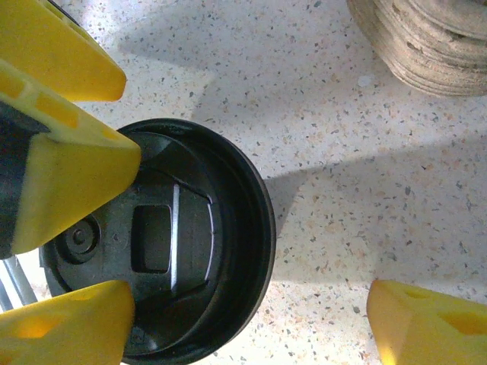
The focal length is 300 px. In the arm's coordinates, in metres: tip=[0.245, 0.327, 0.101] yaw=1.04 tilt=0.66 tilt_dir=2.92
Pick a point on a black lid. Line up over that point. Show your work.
Black lid: pixel (188, 235)
Going straight down, the gripper lands at: (250, 295)
Error right in the picture: about -0.015 m
Error up in the picture: about 0.019 m
Picture right, in the arm's axes = (cos(yaw), sin(yaw)) = (cos(1.04), sin(1.04)) = (0.506, 0.862)
Picture up, in the arm's axes = (-sin(yaw), cos(yaw)) = (-0.862, 0.506)
Move = error right * picture right + error up * picture up = -0.015 * (0.506, 0.862) + 0.019 * (-0.862, 0.506) = (-0.024, -0.003) m
New position = tip + move = (0.245, 0.327) + (-0.024, -0.003) = (0.221, 0.324) m
Distance to move = sqrt((-0.024)^2 + (-0.003)^2) = 0.024 m
Lined up already (within 0.02 m)? 0.024 >= 0.02, so no
